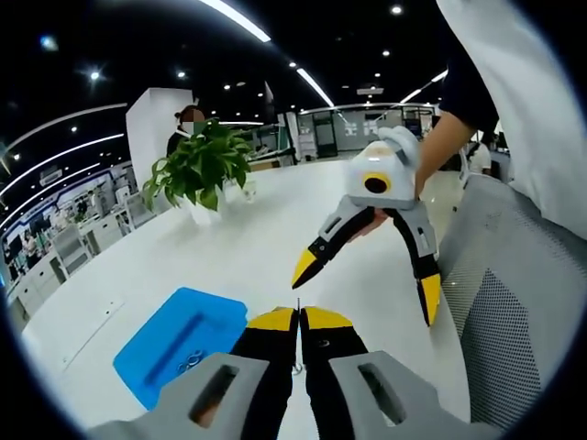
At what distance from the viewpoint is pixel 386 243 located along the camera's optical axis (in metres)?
0.347

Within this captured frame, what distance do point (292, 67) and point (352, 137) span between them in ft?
9.184

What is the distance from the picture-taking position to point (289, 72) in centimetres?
330.9

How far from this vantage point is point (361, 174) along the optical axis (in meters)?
0.175

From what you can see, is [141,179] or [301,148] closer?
[141,179]

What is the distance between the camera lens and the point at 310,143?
5.397 meters

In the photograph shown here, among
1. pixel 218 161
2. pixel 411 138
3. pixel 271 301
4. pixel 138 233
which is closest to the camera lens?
pixel 411 138

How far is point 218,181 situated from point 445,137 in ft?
1.840

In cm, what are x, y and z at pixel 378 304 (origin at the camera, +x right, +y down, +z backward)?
(10.6, 11.0, -22.1)

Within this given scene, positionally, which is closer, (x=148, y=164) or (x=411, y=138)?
(x=411, y=138)

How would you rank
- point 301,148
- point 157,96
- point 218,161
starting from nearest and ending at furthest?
point 218,161 → point 157,96 → point 301,148

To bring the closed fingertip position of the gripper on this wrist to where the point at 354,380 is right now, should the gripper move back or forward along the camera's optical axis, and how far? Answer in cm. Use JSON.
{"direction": "back", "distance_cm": 7.3}

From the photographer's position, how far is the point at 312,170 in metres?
1.267

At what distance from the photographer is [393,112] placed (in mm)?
4550

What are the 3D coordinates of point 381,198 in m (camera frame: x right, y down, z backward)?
(0.086, -0.023, -0.185)

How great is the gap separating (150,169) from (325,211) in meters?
3.278

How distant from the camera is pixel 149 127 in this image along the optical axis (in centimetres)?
217.2

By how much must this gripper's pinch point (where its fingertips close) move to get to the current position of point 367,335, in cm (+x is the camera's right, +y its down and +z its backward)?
(7.6, 7.2, -6.7)

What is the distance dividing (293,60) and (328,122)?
2.483m

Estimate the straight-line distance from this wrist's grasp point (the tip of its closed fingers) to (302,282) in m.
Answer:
0.108

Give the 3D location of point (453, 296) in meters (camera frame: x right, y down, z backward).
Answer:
(0.228, 0.111, -0.198)

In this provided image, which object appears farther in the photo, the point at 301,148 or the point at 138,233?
the point at 301,148

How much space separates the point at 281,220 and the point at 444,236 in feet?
1.348

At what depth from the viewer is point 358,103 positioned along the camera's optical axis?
15.495 feet

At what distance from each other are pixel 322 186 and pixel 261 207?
0.292 meters

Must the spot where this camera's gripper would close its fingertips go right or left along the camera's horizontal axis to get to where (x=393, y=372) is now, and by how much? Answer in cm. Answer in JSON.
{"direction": "right", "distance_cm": 2.8}

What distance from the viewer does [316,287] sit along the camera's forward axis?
0.909ft
